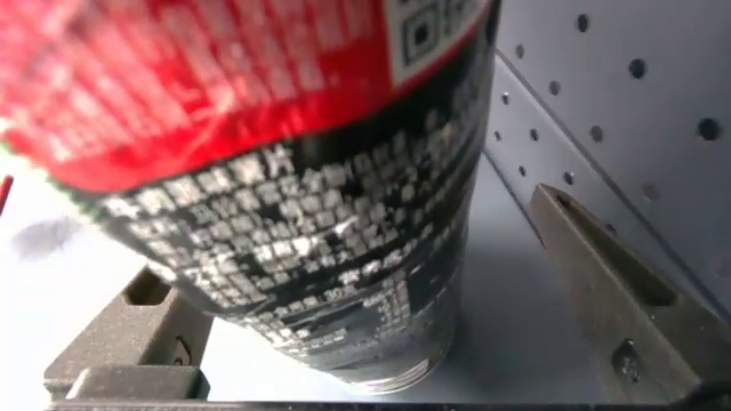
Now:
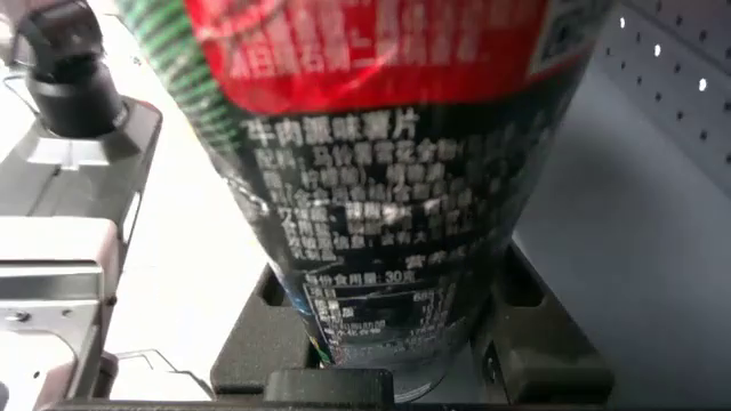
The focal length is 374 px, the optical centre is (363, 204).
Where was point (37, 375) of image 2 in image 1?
out of view
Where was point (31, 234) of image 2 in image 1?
out of view
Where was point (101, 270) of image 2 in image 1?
out of view
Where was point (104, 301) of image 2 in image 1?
out of view
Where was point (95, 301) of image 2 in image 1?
out of view
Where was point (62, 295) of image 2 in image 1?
out of view
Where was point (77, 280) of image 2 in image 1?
out of view
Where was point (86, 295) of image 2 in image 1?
out of view
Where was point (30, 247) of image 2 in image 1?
out of view
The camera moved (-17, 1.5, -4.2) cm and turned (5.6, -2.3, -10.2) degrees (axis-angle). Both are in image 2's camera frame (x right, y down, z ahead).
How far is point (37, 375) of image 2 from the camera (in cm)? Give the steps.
Match in image 1: out of view, so can't triangulate
Depth ≈ 30.3 cm
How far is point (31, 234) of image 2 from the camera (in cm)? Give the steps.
Match in image 1: out of view, so can't triangulate
Depth ≈ 37.1 cm
